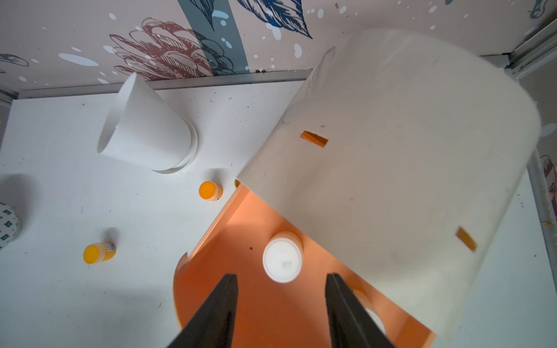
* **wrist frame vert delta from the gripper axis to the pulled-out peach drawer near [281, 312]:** down 105mm
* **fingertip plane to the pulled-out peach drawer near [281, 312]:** 47mm
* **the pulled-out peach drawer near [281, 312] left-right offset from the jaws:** right 1mm
